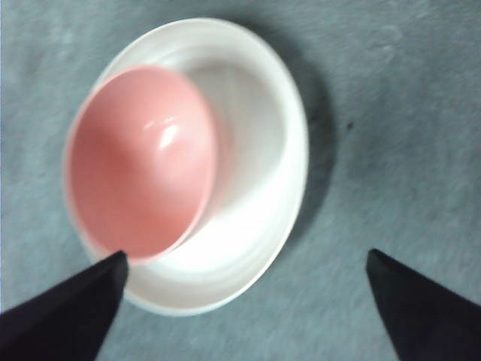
If the gripper moves 40 cm in the direction it points, is it still short of the white plate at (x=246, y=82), or not? True or false?
False.

To line the tool tip up with the white plate, do you move up or down in the image?
Up.

Estimate how far the white plate sits to the left or right of the gripper tips. (Unit: centimetres)
Left: 0.1 cm.

